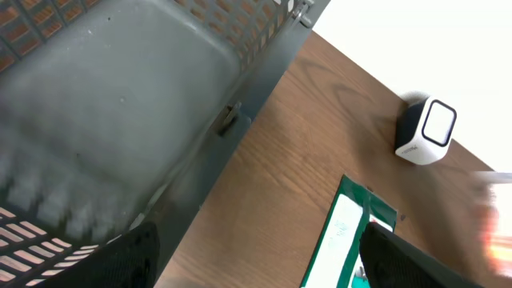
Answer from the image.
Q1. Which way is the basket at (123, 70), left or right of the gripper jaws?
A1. Left.

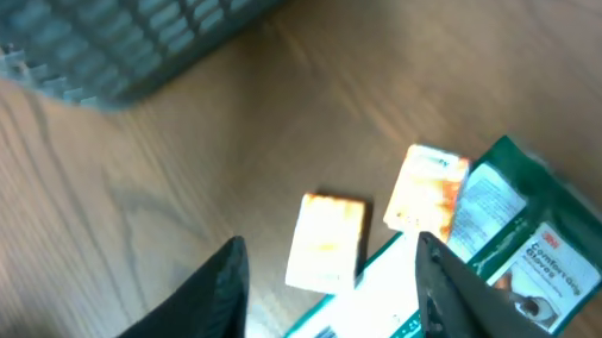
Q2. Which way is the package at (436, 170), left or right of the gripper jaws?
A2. Right.

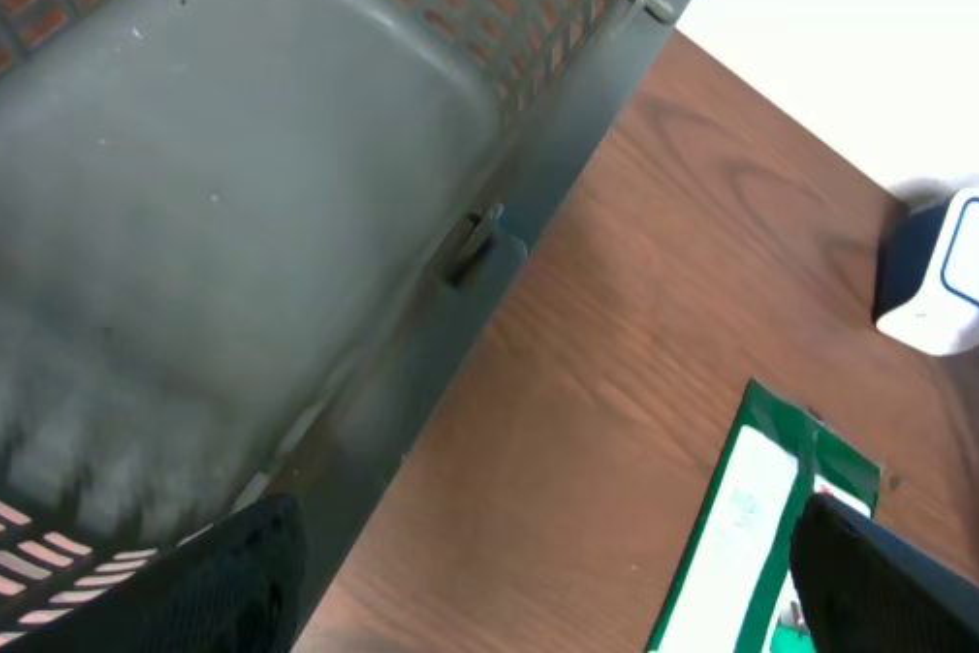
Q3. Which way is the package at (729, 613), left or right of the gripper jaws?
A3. Right.

